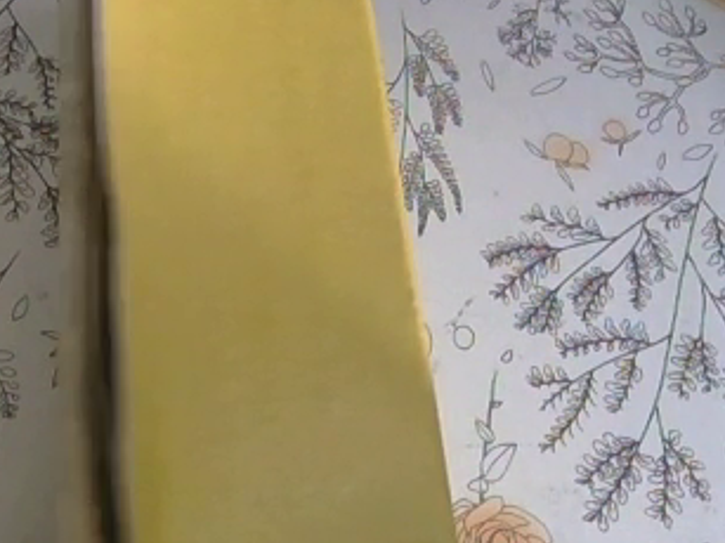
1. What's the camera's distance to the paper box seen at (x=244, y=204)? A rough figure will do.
around 0.07 m
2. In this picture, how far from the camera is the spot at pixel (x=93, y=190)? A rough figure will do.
around 0.07 m
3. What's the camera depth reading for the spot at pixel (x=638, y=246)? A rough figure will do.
around 0.26 m
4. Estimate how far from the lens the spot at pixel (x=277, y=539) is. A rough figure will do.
around 0.06 m
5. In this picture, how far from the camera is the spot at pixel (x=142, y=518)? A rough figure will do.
around 0.06 m
